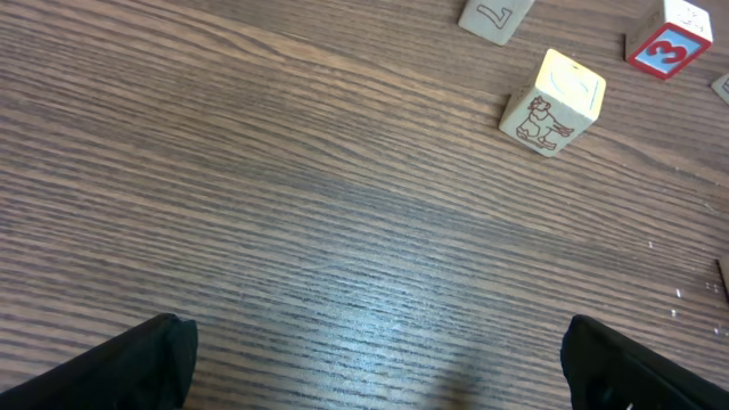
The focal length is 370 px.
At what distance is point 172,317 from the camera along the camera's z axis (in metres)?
0.088

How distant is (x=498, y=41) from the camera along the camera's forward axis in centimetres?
20.8

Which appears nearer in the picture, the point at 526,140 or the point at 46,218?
the point at 46,218

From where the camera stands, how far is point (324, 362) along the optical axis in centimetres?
11.8

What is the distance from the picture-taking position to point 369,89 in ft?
0.571

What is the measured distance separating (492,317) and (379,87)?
0.371 ft

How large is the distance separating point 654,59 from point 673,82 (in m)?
0.025

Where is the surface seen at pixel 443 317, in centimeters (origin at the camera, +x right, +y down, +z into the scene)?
(2.8, 4.0, 13.3)

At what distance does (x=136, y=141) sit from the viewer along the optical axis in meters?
0.137

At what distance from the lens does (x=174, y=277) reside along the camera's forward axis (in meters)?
0.119

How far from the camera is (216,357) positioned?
112 millimetres

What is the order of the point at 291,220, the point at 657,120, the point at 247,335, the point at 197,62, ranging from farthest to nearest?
1. the point at 657,120
2. the point at 197,62
3. the point at 291,220
4. the point at 247,335

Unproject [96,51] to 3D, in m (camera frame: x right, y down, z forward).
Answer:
(-0.111, -0.064, 0.151)

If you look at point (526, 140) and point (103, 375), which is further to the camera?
point (526, 140)

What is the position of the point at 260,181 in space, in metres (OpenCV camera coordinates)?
(-0.040, -0.009, 0.141)

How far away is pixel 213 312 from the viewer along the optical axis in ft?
0.386

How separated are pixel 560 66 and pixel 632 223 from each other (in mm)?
81

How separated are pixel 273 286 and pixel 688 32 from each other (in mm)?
261

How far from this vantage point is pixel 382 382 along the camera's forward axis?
0.392ft

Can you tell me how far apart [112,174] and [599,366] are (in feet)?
0.511

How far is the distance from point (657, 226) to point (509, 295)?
94mm

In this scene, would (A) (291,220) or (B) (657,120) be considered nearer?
(A) (291,220)

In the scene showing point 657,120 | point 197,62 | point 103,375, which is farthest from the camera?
point 657,120
